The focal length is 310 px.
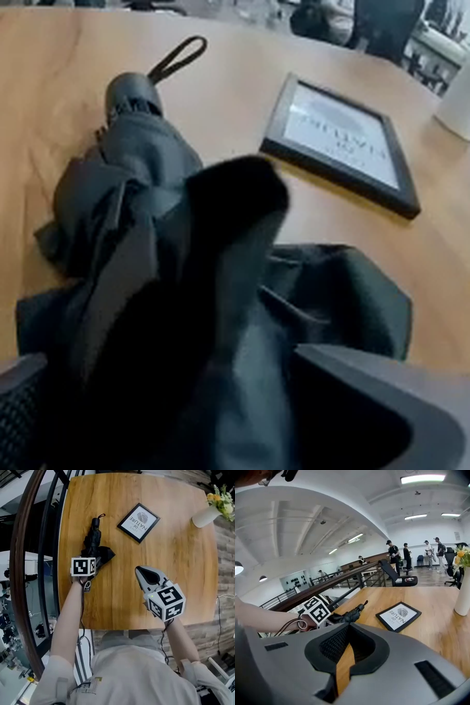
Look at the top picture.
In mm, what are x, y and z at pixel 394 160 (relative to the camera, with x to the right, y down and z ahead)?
(174, -77, 326)

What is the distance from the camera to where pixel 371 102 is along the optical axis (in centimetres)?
47.6

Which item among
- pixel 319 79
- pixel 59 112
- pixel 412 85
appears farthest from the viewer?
pixel 412 85

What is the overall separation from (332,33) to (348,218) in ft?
8.503

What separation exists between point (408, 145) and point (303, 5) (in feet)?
8.308

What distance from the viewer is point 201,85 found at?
1.089 feet

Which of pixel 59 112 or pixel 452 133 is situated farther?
pixel 452 133

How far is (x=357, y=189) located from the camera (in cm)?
27.8

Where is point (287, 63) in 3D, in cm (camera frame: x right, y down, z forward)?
(9.4, -28.1, 47.9)

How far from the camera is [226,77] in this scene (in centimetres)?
36.6

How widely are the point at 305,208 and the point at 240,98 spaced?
16.8 cm

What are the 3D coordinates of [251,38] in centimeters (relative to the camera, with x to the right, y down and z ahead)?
(4.3, -36.5, 52.6)

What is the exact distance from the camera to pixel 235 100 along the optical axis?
1.079 feet

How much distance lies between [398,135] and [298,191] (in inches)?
10.15

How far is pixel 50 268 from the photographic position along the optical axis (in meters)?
0.146

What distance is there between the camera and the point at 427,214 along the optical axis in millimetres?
302

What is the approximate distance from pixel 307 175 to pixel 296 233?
75 mm

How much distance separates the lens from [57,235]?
14.8cm

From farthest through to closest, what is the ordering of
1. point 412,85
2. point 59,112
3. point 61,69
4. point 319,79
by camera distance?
point 412,85, point 319,79, point 61,69, point 59,112

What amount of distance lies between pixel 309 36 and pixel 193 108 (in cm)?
261.9

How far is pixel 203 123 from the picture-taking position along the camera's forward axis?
28.0 cm

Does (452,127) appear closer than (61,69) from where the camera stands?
No

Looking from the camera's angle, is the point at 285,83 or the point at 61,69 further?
the point at 285,83
